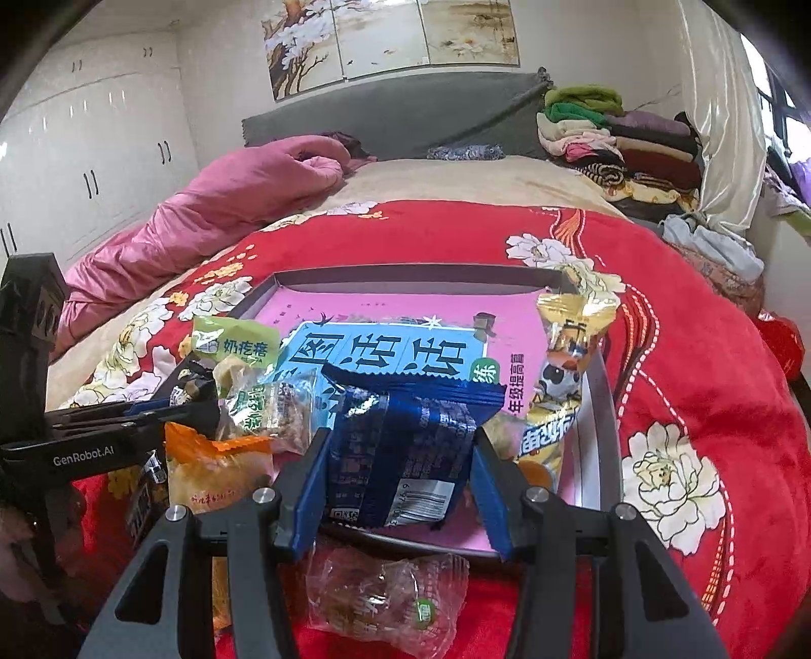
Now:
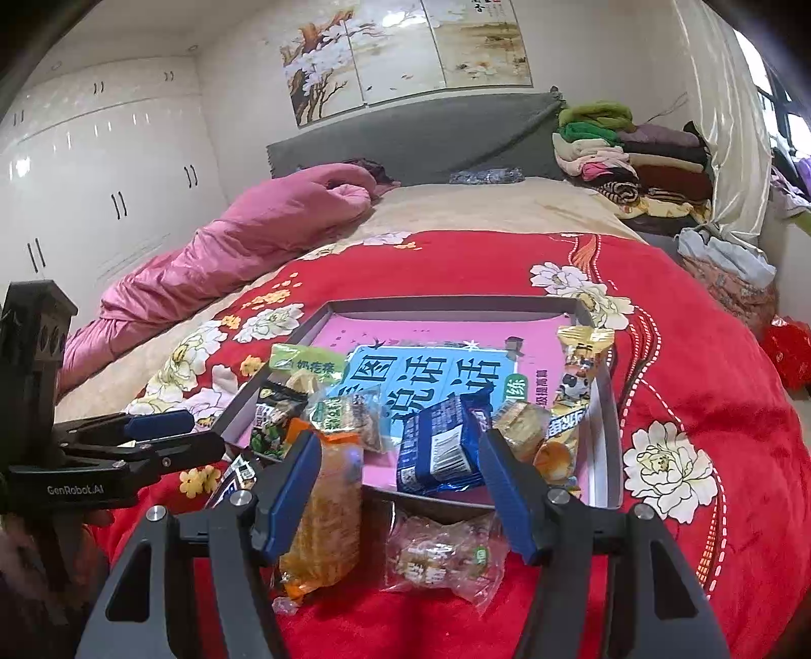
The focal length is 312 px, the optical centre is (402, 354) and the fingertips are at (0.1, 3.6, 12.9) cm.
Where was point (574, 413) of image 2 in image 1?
[558, 421]
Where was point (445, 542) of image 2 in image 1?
[378, 591]
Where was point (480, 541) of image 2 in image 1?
[427, 585]
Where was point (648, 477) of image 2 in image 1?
[647, 495]
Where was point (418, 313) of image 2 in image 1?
[374, 284]
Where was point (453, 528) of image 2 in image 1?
[391, 570]
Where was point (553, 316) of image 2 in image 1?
[533, 290]
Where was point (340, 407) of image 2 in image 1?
[264, 398]
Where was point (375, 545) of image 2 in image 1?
[297, 576]
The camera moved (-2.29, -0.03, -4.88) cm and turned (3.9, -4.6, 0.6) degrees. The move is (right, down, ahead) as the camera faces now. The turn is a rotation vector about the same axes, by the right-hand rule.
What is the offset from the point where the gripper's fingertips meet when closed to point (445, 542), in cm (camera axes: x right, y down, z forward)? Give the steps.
In image 1: (378, 591)
Lens distortion: too large to triangulate
Estimated depth ~ 13.3 cm
Right of the camera ~ 2.2 cm
Down from the camera ~ 9.3 cm
From the fingertips = (right, down, depth) - fingertips = (2.2, 9.3, 13.3) - (0.1, 3.6, 12.9) = (2.1, 5.7, 0.4) cm
Would the fingertips close on that exact spot? no
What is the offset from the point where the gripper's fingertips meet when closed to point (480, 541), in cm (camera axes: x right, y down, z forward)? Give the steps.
In image 1: (427, 585)
Lens distortion: too large to triangulate
Estimated depth ~ 13.1 cm
Right of the camera ~ 3.9 cm
Down from the camera ~ 9.2 cm
From the fingertips = (right, down, depth) - fingertips = (3.9, 9.2, 13.1) - (0.1, 3.6, 12.9) = (3.8, 5.6, 0.2) cm
Would the fingertips close on that exact spot? no
